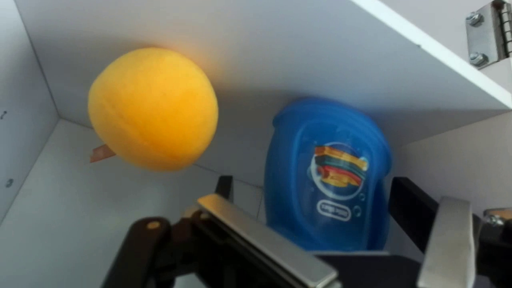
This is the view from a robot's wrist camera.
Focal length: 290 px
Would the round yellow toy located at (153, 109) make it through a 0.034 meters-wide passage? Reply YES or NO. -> NO.
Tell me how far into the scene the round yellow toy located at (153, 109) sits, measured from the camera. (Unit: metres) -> That's 0.135 meters.
